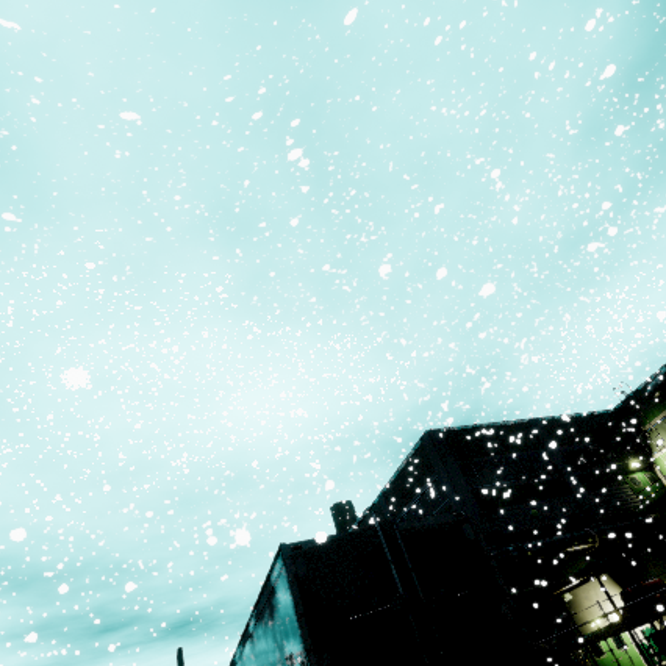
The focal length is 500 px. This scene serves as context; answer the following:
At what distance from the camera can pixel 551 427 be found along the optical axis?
34168mm

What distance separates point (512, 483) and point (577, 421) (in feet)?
29.5

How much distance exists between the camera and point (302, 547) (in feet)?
19.1

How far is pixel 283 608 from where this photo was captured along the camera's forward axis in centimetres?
585

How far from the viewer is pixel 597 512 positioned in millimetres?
29758

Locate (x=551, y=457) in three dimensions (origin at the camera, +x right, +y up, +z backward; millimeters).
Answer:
(13947, -8234, -31948)

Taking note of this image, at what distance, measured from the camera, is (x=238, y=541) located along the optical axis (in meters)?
3.35

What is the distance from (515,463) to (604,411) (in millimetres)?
10266

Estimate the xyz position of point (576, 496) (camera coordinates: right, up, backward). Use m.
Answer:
(14.78, -10.20, -30.18)

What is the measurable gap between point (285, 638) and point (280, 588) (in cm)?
62

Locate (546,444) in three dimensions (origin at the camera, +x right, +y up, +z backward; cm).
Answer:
(1388, -756, -3258)

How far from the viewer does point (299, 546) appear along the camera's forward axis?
582 cm

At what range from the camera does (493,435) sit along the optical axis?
105 feet

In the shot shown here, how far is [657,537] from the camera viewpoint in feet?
98.2

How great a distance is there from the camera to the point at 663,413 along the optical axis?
33790mm
